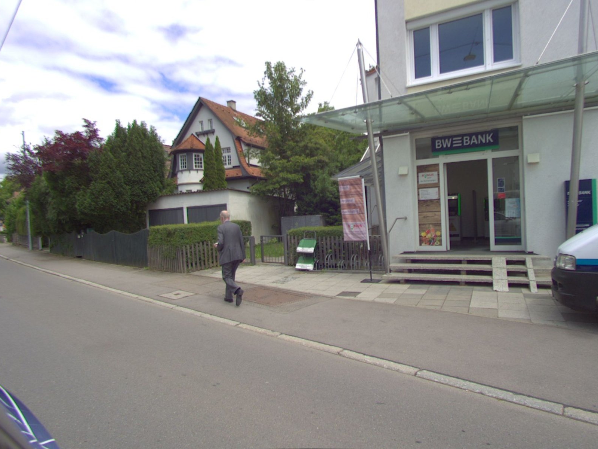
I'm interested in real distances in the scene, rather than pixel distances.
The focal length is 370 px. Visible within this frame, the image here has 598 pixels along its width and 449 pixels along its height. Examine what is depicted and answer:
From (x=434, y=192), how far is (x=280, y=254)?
6.12 m

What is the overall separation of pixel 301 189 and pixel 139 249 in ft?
26.5

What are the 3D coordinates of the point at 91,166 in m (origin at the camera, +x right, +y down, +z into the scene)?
(-8.67, -2.36, 15.96)

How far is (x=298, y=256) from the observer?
35.3ft

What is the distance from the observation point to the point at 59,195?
1696cm

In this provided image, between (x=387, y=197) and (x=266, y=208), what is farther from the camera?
(x=266, y=208)

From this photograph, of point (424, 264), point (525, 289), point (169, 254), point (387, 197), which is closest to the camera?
point (525, 289)

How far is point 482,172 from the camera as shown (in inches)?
504

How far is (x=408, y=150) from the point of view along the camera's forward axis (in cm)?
906

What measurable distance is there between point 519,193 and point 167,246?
1017 centimetres

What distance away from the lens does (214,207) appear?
56.0 feet

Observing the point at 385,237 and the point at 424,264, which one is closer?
the point at 424,264

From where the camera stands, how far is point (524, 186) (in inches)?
381

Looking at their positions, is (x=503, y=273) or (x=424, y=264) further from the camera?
(x=424, y=264)

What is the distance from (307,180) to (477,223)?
8.54m

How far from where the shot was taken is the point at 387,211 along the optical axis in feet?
30.0

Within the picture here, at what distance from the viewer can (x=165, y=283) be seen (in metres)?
9.36

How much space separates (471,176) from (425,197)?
4.77 m

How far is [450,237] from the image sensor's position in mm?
9269

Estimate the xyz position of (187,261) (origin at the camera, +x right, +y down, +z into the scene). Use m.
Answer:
(-3.27, 1.06, 11.09)

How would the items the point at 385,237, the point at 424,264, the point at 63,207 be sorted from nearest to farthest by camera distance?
the point at 424,264 < the point at 385,237 < the point at 63,207

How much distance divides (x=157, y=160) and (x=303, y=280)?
12.4m

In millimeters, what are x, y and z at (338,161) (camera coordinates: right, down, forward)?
(2402, -3693, 22469)
